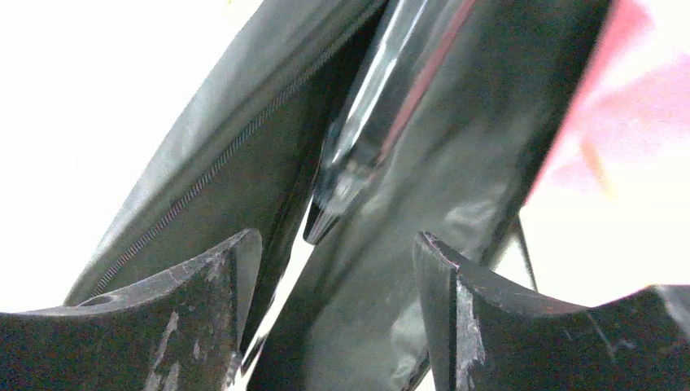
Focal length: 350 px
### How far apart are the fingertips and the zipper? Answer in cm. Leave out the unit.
9.4

